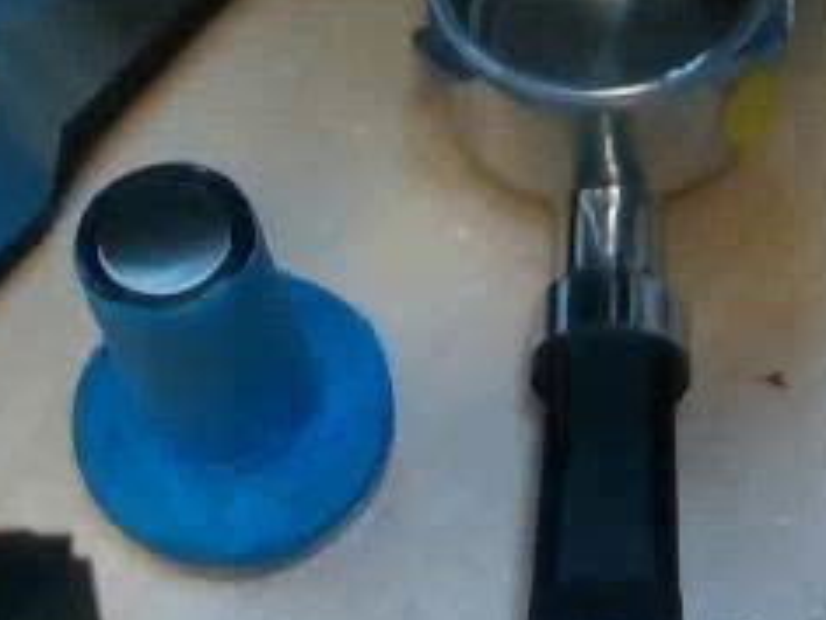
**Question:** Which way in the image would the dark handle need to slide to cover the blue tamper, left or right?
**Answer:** Left.

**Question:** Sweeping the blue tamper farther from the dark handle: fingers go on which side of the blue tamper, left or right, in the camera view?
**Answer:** Right.

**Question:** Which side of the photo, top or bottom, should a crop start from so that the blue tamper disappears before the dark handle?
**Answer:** Top.

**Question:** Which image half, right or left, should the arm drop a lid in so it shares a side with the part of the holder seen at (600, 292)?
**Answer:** Right.

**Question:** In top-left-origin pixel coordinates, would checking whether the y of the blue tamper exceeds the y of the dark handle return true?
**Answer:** No.

